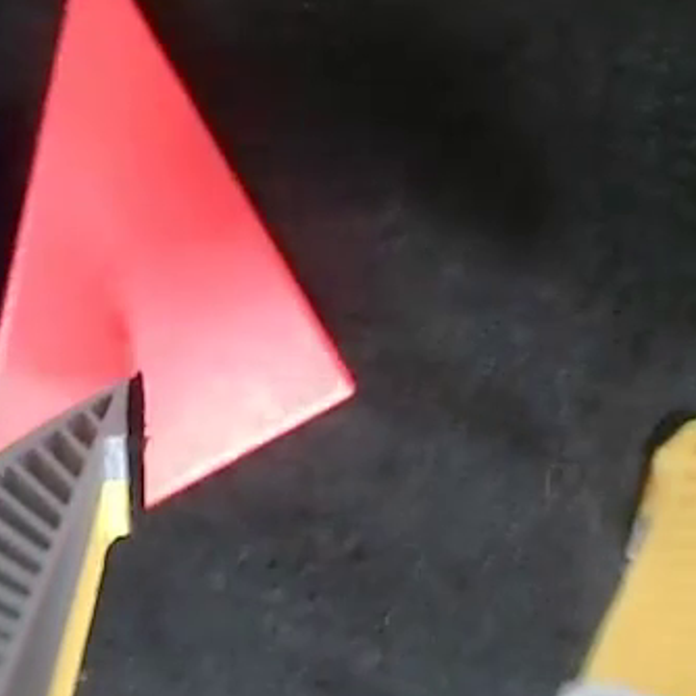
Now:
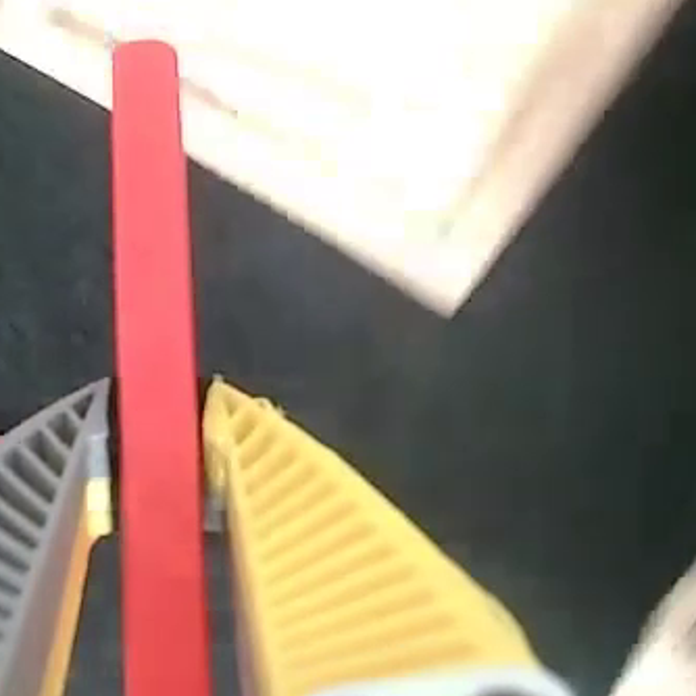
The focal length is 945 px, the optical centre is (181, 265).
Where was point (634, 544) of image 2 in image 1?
out of view
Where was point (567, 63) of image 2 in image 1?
out of view
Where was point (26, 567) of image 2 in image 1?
on the gripper
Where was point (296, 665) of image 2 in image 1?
on the gripper
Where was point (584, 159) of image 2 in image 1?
out of view
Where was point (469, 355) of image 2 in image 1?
out of view
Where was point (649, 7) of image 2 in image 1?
out of view
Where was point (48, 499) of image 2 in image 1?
on the gripper
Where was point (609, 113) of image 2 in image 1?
out of view
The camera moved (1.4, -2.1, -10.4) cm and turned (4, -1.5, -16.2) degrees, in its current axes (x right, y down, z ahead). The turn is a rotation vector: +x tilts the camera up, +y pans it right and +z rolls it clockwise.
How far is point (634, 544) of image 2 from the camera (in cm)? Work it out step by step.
Same point in image 1: out of view, so can't triangulate
Estimated depth: about 24.4 cm
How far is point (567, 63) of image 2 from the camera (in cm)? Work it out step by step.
Same point in image 1: out of view, so can't triangulate
Estimated depth: about 20.1 cm
